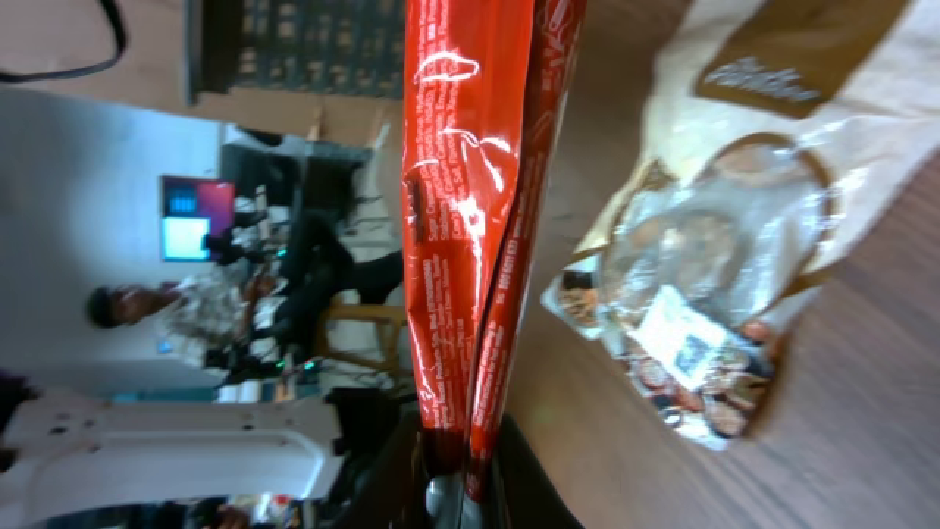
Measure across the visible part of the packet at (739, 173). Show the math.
Physical span ≈ 13.7 cm
Edges: (646, 111), (850, 247)
Span in pixels = √((850 − 646)² + (247 − 111)²) = 245 px
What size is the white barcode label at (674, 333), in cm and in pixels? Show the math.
Physical span ≈ 4.3 cm
Edges: (648, 312), (710, 362)
Span in pixels = √((710 − 648)² + (362 − 312)²) = 80 px
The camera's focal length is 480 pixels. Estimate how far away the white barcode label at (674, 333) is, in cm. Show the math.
Depth = focal length × physical span ÷ span in pixels = 480 × 4.3 ÷ 80 = 25.8 cm
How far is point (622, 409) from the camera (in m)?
0.327
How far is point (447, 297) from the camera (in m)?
0.079
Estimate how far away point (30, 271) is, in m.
2.855
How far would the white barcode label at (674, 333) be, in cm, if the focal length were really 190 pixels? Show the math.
Depth = focal length × physical span ÷ span in pixels = 190 × 4.3 ÷ 80 = 10.2 cm
